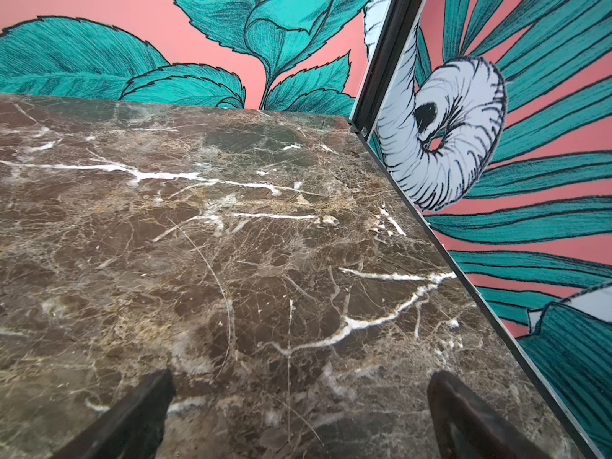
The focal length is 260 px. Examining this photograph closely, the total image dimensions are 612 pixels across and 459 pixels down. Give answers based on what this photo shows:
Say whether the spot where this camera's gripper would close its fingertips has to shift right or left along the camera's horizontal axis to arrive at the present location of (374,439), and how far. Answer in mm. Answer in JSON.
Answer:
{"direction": "right", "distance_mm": 44}

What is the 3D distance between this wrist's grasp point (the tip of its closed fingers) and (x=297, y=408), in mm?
76

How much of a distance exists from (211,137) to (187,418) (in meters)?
0.27

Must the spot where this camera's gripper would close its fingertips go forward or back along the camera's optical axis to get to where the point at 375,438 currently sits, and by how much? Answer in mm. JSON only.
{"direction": "forward", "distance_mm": 58}

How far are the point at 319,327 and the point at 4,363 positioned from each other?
18.5 centimetres

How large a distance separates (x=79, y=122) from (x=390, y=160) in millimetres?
423

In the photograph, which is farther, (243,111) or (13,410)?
(243,111)

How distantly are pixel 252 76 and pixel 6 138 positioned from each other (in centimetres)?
29.0

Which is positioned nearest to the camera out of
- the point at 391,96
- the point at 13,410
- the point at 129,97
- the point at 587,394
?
the point at 13,410

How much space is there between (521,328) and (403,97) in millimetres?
326

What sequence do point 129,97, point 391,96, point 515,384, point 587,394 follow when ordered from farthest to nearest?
point 391,96
point 129,97
point 587,394
point 515,384

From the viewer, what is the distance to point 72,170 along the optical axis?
0.23 m

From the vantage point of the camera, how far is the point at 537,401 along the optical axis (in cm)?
18.7

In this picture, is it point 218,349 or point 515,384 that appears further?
point 515,384

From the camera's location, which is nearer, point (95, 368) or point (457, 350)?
point (95, 368)

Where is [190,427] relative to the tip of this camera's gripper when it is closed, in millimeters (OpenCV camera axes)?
(-59, 47, 42)

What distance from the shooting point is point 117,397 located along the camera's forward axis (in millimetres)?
136

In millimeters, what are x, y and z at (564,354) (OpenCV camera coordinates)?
(232, 105, 233)

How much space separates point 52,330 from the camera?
0.15 meters

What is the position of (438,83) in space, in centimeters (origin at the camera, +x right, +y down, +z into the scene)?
(17.4, -17.9, 34.9)

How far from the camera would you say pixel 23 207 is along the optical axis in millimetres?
199

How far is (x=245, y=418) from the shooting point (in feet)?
0.47

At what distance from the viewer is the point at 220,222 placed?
232mm

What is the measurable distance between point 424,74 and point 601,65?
0.633 feet

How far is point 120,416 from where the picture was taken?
0.216 ft

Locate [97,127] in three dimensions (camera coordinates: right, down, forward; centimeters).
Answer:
(-23.1, -10.5, 28.1)

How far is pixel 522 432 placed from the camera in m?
0.17
